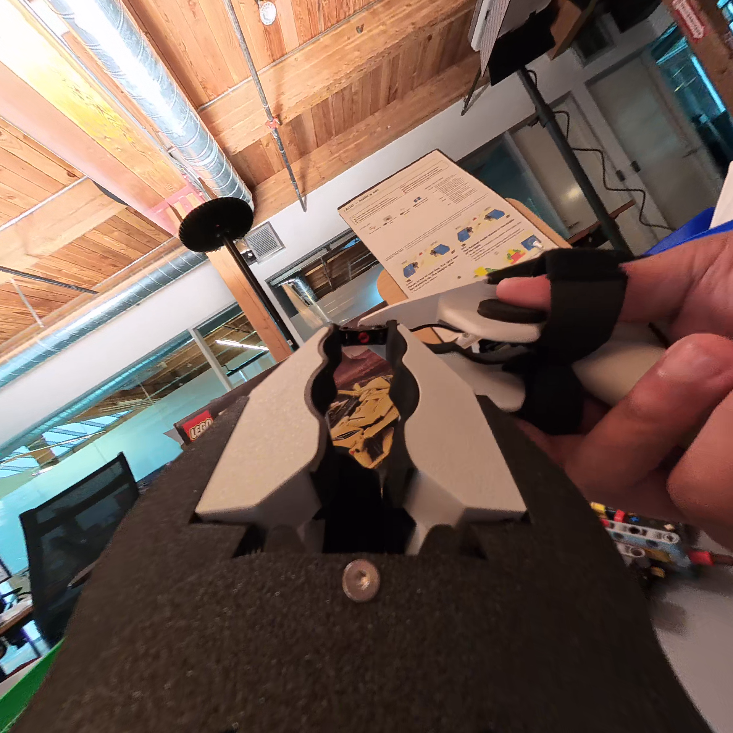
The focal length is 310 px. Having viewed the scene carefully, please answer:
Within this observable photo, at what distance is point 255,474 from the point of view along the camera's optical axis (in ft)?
0.233

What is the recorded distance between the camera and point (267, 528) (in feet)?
0.208

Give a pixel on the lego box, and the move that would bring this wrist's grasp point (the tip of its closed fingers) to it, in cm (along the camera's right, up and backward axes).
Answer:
[357, 416], offset (-1.5, -9.5, -34.1)

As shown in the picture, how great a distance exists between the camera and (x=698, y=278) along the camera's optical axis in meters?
0.098

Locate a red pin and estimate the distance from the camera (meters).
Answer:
[362,337], 0.143 meters

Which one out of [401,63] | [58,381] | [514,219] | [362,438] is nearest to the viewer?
[362,438]

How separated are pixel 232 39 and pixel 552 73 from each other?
4.078 m

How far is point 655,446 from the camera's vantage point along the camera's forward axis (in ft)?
0.284

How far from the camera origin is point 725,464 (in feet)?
0.231

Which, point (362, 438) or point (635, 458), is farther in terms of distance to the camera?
point (362, 438)

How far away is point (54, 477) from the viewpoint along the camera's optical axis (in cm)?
410.8

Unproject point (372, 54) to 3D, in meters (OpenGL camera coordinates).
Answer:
(0.049, 2.757, -2.713)

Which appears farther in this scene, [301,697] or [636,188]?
[636,188]

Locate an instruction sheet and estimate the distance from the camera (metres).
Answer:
(436, 222), 0.656 metres

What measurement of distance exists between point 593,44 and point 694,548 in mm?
6406

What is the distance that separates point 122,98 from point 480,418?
9.060 ft

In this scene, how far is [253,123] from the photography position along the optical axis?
2.685m

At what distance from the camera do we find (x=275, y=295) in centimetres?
421.8

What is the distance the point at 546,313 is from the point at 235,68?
3601mm

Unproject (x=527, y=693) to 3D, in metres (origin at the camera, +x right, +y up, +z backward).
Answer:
(0.021, -0.042, -0.039)

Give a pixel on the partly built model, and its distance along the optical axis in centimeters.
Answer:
(642,535), 17.6 centimeters
